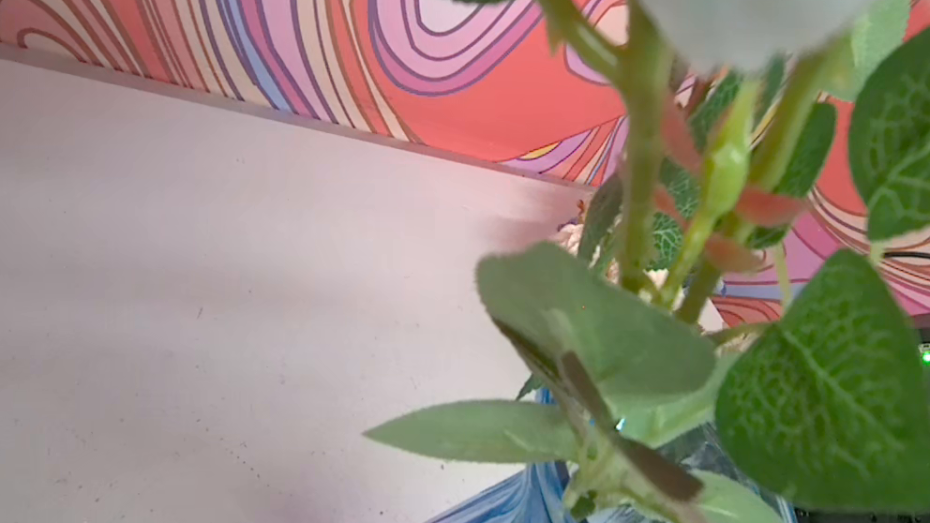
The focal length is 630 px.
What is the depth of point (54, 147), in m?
0.380
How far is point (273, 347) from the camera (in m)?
0.387
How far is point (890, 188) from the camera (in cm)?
8.2
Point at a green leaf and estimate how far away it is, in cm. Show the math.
Location: (827, 402)
Endpoints: (803, 290), (842, 510)
Span in pixels = sqrt((842 - 803)**2 + (510 - 290)**2) = 223 px
Real span ~ 2.7 cm
Distance from the camera = focal length * real span / span in pixels = 630 * 2.7 / 223 = 7.6 cm
